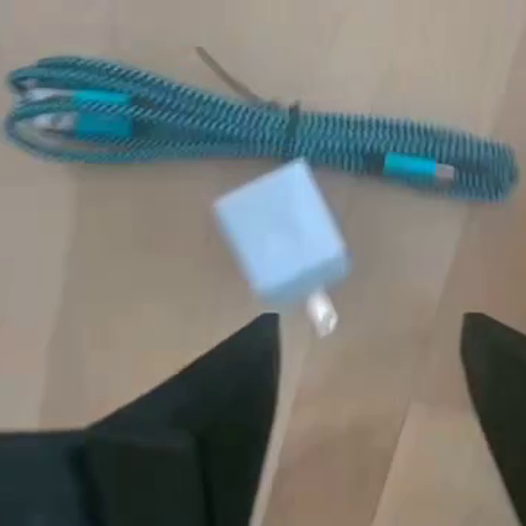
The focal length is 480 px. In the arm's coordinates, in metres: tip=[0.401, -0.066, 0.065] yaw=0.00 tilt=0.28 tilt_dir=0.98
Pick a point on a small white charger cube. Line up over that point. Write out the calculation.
Small white charger cube: at (279, 244)
Spot straight below the gripper: (320, 294)
Error right in the picture ≈ -0.015 m
Error up in the picture ≈ 0.020 m
Picture right, in the arm's axes = (cos(yaw), sin(yaw)) = (cos(0.00), sin(0.00)) = (1.000, 0.000)
Picture up, in the arm's axes = (-sin(yaw), cos(yaw)) = (0.000, 1.000)
Move = error right × picture right + error up × picture up = -0.015 × (1.000, 0.000) + 0.020 × (0.000, 1.000) = (-0.015, 0.020) m
New position = tip + move = (0.401, -0.066) + (-0.015, 0.020) = (0.386, -0.046) m
Length of the move = √((-0.015)² + 0.020²) = 0.025 m
Lined up to begin with (within 0.02 m)? 0.025 ≥ 0.02, so no
